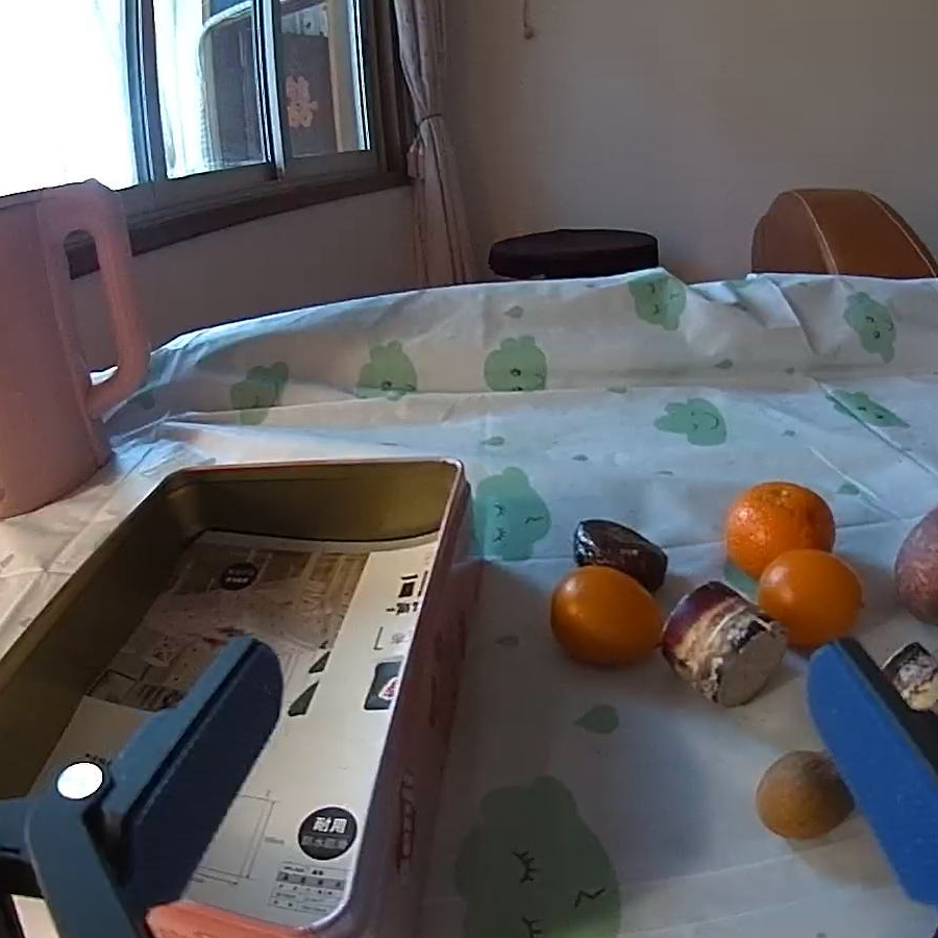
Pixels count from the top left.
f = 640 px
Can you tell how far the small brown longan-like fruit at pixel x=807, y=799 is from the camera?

Roughly 13.9 cm.

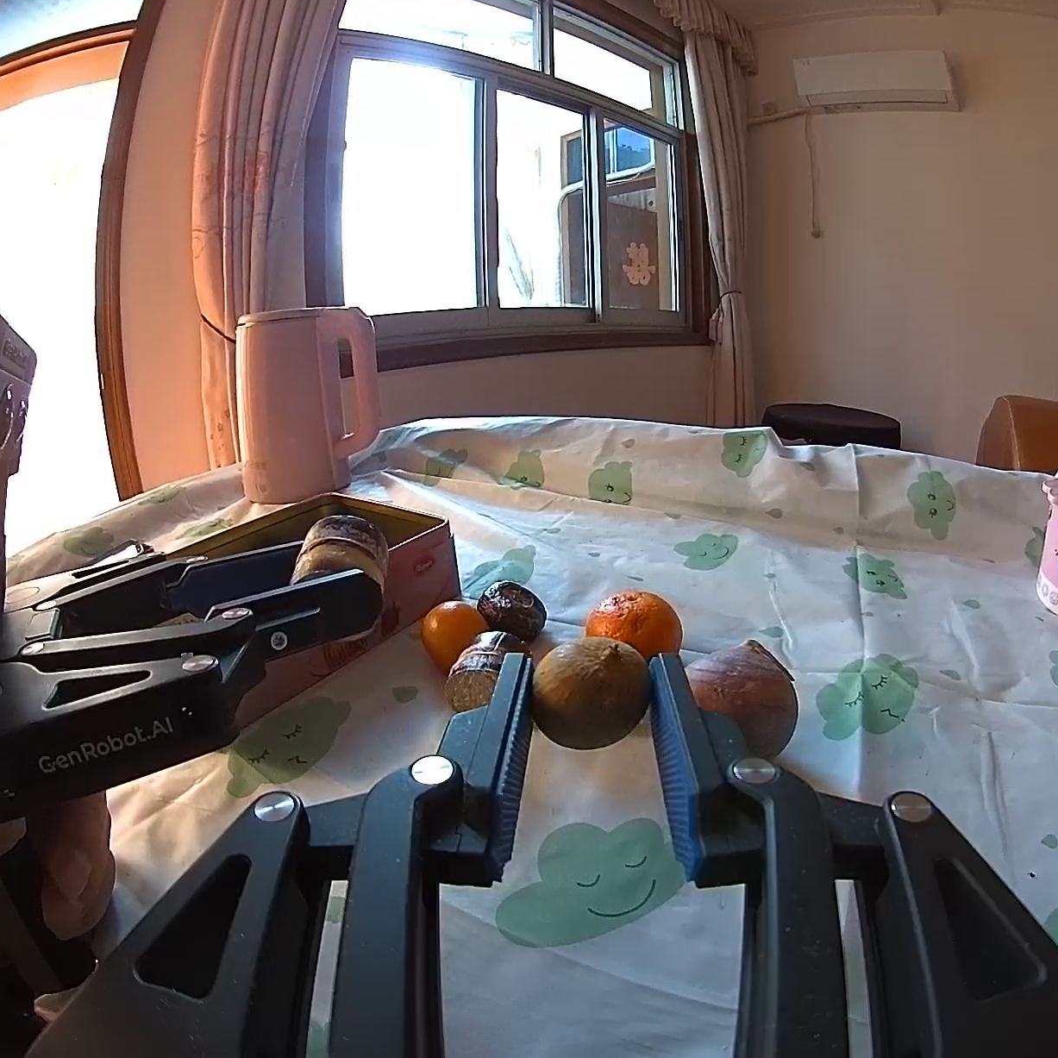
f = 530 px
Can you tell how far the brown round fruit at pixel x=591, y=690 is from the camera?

Roughly 10.4 cm.

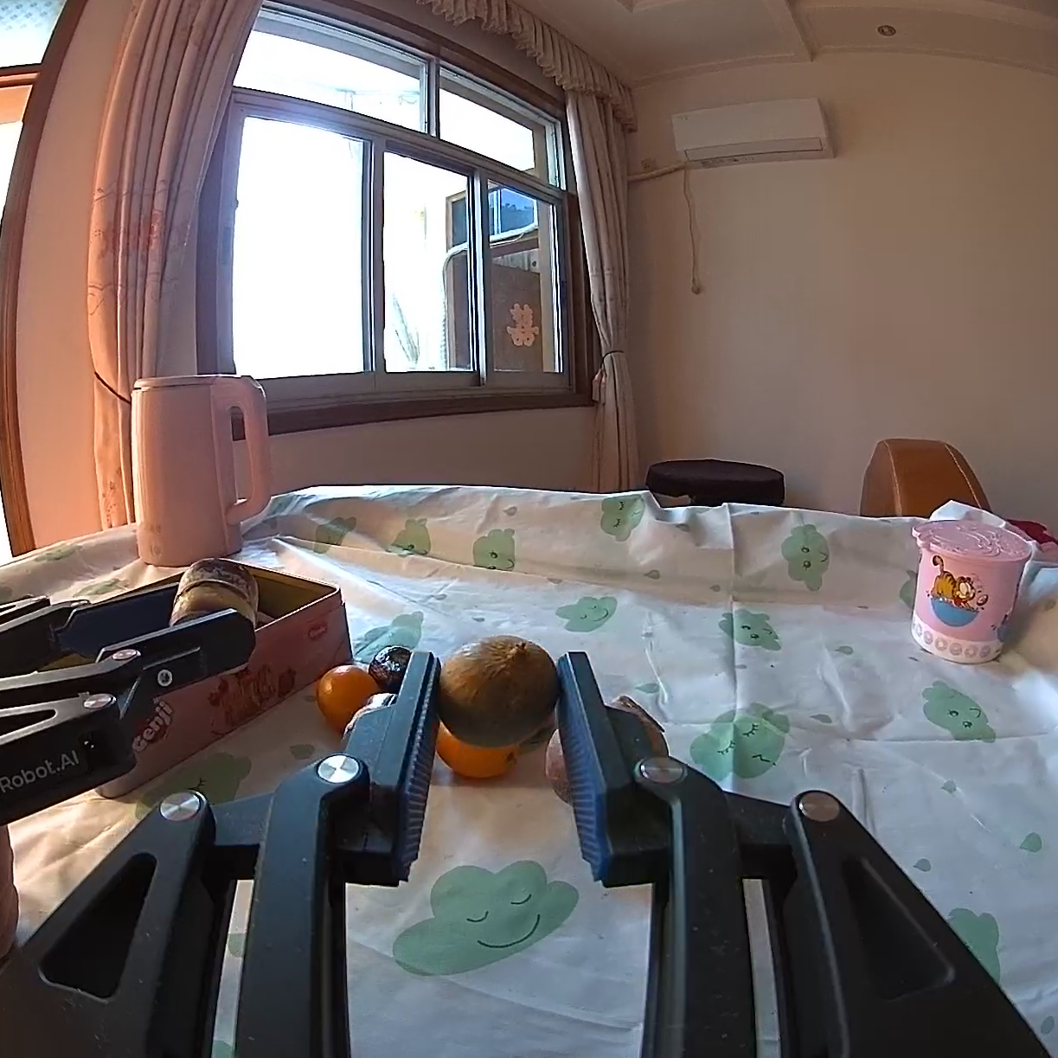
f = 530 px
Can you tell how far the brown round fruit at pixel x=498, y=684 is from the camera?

Roughly 10.4 cm.

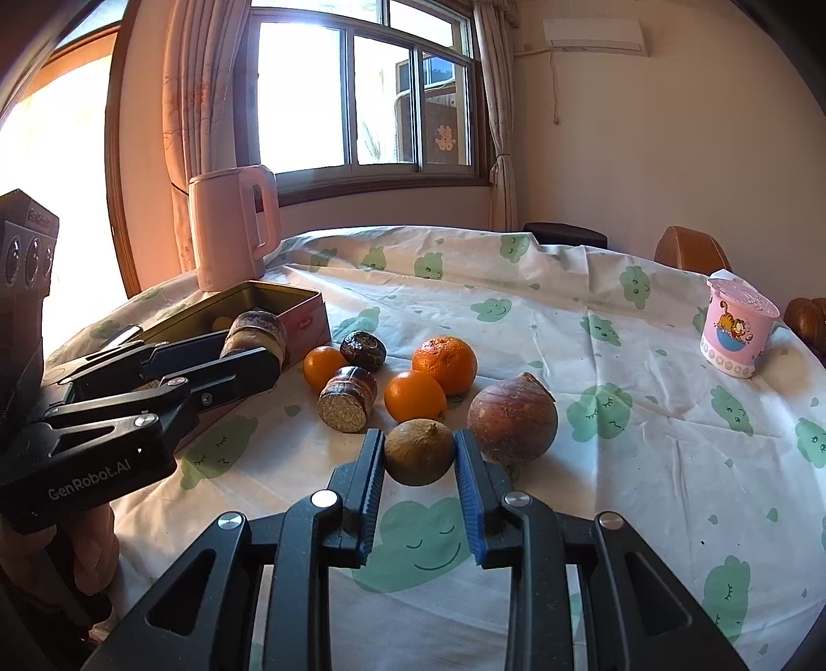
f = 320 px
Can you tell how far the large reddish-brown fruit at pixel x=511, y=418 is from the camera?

Roughly 14.6 cm.

